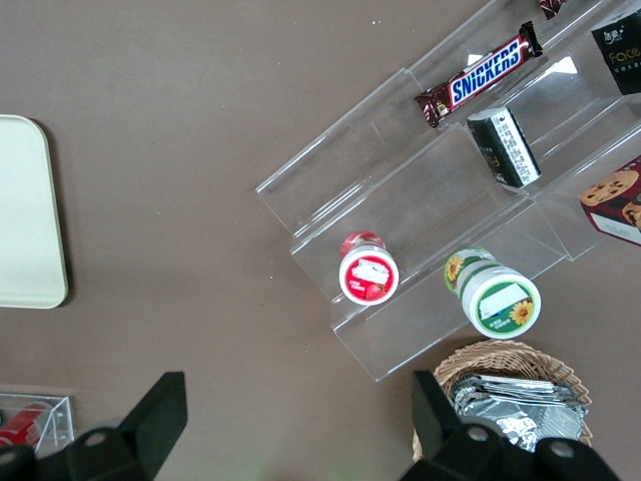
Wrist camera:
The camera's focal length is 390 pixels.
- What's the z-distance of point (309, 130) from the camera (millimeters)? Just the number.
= 487
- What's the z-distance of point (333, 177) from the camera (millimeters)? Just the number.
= 501
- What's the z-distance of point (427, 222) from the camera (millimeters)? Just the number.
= 510
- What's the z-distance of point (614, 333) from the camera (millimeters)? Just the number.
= 542
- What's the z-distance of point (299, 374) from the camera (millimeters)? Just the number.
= 575
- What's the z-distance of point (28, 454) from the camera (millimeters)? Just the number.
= 91
